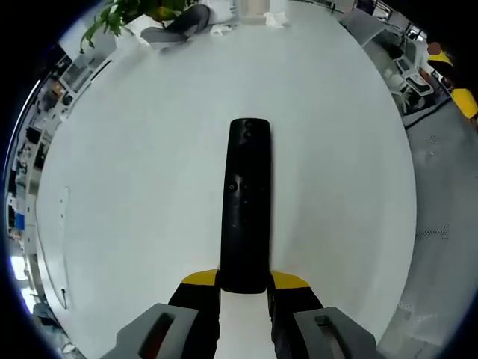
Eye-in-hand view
The long black remote width? (in centimetres) Roughly is fine. Answer in a sentence.
=> The long black remote has a width of 4 centimeters.
How far from the camera would you say the long black remote is? (in centimetres) Roughly is fine. Answer in a sentence.
=> The distance between the lens and the long black remote is 11 centimeters.
